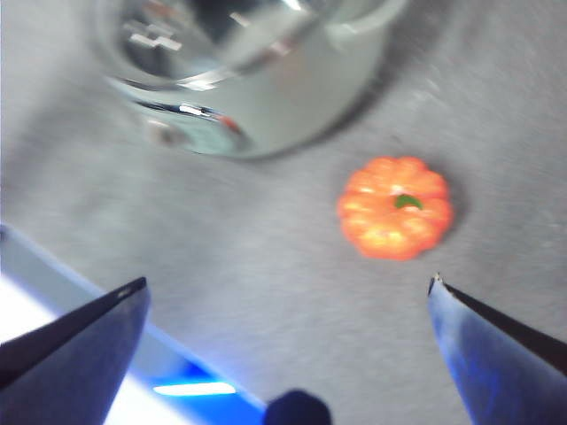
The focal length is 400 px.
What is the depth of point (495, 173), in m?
0.32
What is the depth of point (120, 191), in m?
0.43
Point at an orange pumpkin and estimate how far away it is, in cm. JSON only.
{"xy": [394, 207], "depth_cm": 29.0}
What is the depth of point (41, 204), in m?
0.46
